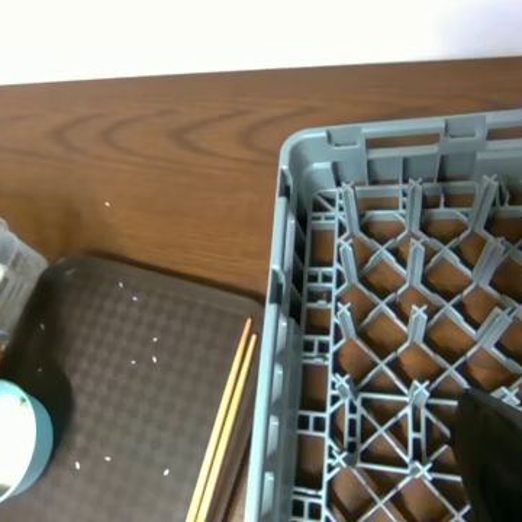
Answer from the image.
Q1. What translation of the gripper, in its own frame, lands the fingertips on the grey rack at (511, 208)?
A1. 10.3 inches to the right; 2.4 inches down; 12.8 inches forward

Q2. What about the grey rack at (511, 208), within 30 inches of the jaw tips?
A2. yes

